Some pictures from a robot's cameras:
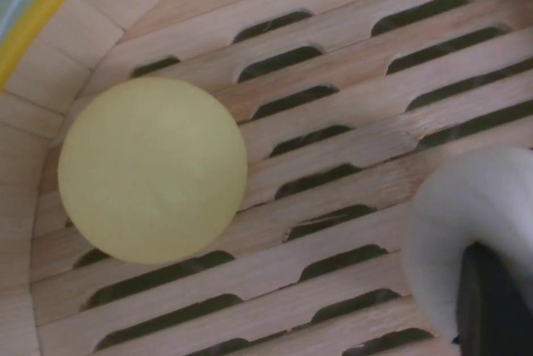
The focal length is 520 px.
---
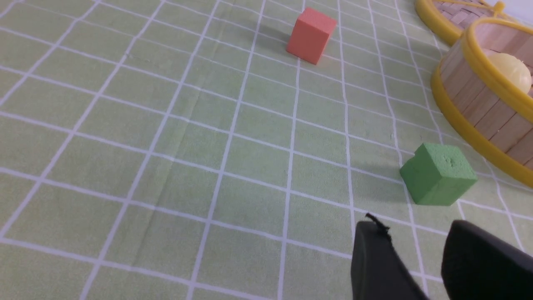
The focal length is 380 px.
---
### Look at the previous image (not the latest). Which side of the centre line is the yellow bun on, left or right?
Left

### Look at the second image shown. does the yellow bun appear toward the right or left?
Right

